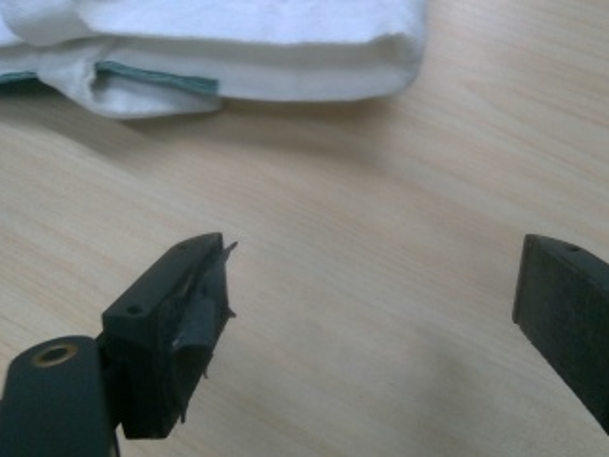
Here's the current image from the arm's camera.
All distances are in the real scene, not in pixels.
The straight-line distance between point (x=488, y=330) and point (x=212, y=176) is 11.0 centimeters.
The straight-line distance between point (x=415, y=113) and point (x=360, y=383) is 11.3 centimeters.
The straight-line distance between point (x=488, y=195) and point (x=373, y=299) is 6.3 centimeters.
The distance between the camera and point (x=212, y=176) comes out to 15.6 centimeters.
